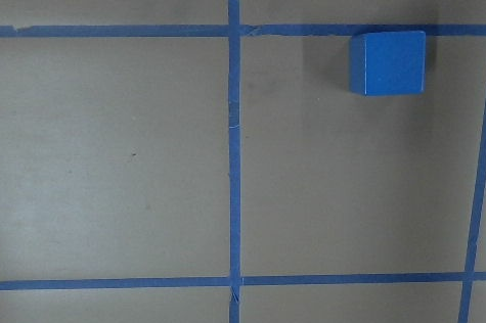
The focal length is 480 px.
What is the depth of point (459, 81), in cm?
43.7
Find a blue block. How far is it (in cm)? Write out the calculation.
Position in the image: (387, 60)
Edges: (350, 63), (424, 63)
Apparent size = 424 - 350 = 74 px
Actual size ≈ 6.1 cm
Depth = focal length · actual size / apparent size = 480 · 6.1 / 74 = 39.6 cm
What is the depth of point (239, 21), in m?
0.416
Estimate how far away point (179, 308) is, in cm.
48.3
